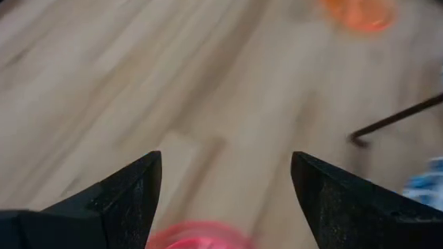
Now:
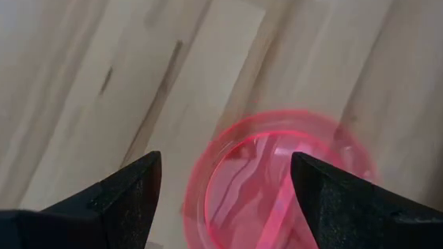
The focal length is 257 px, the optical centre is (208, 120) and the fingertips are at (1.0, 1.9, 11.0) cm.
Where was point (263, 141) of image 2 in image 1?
[191, 244]
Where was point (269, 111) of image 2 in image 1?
[197, 219]
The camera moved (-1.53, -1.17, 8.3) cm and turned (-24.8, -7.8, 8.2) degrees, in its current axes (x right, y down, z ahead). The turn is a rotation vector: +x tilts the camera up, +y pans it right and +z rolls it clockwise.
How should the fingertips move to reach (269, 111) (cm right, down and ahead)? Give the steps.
Match in image 1: (197, 219)
Lens distortion: small
Without the rotation = (197, 219) rotated by (24.8, 7.8, -8.2) degrees = (238, 102)
Shift in x = 238 − 269 = -31 px
Pixels from centre = 238 − 208 = 30 px
Depth = (focal length × move right − pixels from centre × move ahead) / shift = (257 × (-1.53) − 30 × 8.3) / (-31) = (-393.21 − 249) / (-31) = -642.21 / (-31) = 20.7 cm
Right of the camera = (x − centre x) × depth / focal length = (269 − 208) × 20.7 / 257 = 4.9 cm
Down from the camera = (y − centre y) × depth / focal length = (111 − 120) × 20.7 / 257 = -0.7 cm
Offset = (right, down, depth) − fingertips = (4.9, -0.7, 20.7) − (1.0, 1.9, 11.0) = (3.9, -2.6, 9.7) cm
Between the fingers? no
